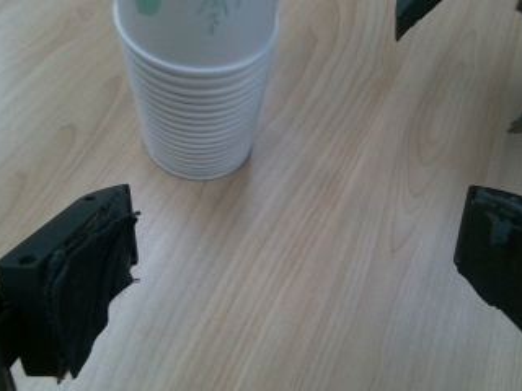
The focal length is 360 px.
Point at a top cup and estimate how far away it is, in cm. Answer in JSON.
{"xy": [203, 36], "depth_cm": 13.1}
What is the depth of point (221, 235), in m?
0.213
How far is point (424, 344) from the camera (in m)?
0.202
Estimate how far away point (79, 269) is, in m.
0.070
